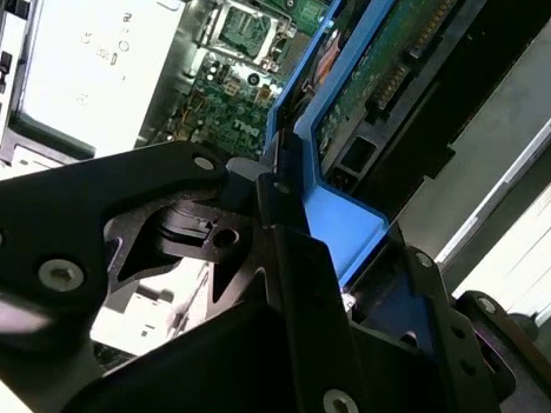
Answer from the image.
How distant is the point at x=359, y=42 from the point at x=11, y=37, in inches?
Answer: roughly 9.1 in
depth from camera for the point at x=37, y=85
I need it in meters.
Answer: 0.304 m from the camera.
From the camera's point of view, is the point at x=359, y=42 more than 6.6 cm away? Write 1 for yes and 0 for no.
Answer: 1
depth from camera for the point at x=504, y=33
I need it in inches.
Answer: About 4.4 in from the camera.
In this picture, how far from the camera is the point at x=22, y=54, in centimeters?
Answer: Roughly 29.2 cm.
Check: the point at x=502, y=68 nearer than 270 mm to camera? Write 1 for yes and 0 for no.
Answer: 1
